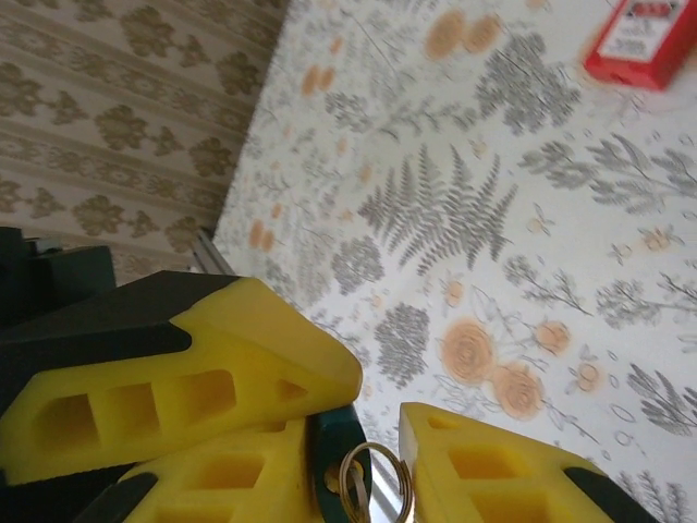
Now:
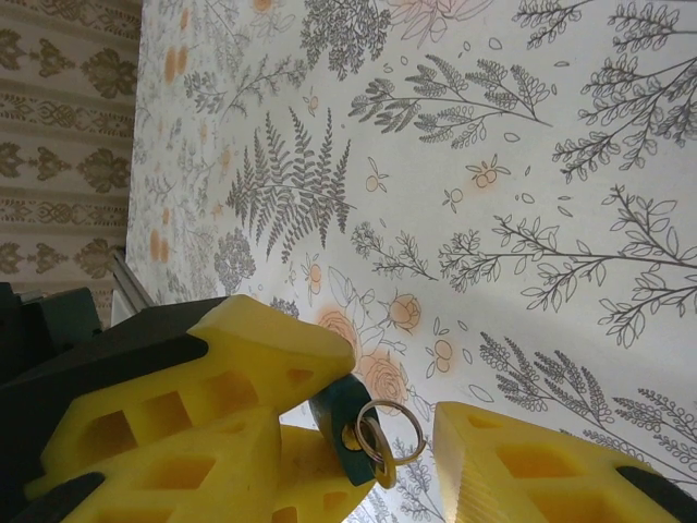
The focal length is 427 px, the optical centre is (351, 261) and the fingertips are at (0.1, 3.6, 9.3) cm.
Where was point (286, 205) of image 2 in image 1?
[432, 226]
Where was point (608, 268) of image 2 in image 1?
out of view
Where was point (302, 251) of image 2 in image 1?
[443, 268]
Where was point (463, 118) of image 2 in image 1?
[642, 191]
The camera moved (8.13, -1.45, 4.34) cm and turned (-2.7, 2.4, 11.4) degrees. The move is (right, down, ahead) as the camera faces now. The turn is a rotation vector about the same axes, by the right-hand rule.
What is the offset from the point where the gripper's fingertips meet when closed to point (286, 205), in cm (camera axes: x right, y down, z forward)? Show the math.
Same point in image 1: (432, 226)
Lens distortion: small
Corrected for the turn = (432, 226) rotated by (2.7, -2.4, -11.4) degrees = (404, 193)
Disparity in x = 404 - 286 = 118 px
Pixels from centre = 404 - 351 = 53 px
Depth = (focal length · move right - pixels from centre · move ahead) / disparity = (427 · 8.13 - 53 · 4.34) / 118 = (3471.51 - 230.02) / 118 = 3241.49 / 118 = 27.5 cm
Right of the camera = (x - centre x) · depth / focal length = (286 - 351) · 27.5 / 427 = -4.2 cm
Down from the camera = (y - centre y) · depth / focal length = (205 - 261) · 27.5 / 427 = -3.6 cm
Offset = (right, down, depth) - fingertips = (-4.2, -3.6, 27.5) - (0.1, 3.6, 9.3) = (-4.3, -7.2, 18.2) cm
Between the fingers? no
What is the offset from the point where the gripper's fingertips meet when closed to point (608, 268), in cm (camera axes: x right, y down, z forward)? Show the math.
Same point in image 1: out of view, so can't triangulate
Depth ≈ 13.0 cm
Right of the camera = (x - centre x) · depth / focal length = (608 - 351) · 13.0 / 427 = 7.8 cm
Down from the camera = (y - centre y) · depth / focal length = (268 - 261) · 13.0 / 427 = 0.2 cm
Offset = (right, down, depth) - fingertips = (7.8, 0.2, 13.0) - (0.1, 3.6, 9.3) = (7.7, -3.4, 3.7) cm
Between the fingers? no
